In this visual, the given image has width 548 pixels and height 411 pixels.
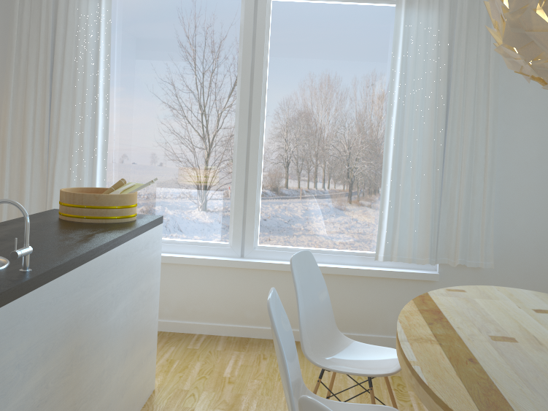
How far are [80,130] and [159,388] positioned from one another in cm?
187

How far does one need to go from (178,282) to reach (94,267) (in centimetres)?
216

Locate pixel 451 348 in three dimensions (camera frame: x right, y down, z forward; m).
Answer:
(0.60, 0.48, 2.19)

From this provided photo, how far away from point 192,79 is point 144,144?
57 centimetres

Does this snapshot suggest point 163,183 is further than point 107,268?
Yes

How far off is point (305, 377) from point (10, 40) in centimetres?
300

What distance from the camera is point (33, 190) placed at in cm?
450

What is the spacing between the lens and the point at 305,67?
176 inches

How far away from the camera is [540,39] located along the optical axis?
1922mm

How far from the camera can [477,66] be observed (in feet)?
14.0

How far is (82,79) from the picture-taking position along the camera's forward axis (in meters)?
4.41

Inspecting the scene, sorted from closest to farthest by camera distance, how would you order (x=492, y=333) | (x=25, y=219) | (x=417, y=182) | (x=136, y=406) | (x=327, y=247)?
(x=25, y=219)
(x=492, y=333)
(x=136, y=406)
(x=417, y=182)
(x=327, y=247)

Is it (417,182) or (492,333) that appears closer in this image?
(492,333)

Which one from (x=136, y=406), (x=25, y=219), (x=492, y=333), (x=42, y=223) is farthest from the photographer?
(x=136, y=406)

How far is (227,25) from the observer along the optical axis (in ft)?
14.7

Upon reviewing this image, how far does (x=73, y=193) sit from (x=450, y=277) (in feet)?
8.60

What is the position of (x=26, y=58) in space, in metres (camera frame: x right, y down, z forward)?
(-1.72, -1.02, 4.46)

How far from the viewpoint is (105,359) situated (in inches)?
105

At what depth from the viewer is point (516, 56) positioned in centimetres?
207

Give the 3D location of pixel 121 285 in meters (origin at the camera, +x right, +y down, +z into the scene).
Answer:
(-0.66, 0.34, 2.82)

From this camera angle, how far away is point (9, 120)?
4.48 m

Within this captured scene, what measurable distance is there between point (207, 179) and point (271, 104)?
2.29 ft
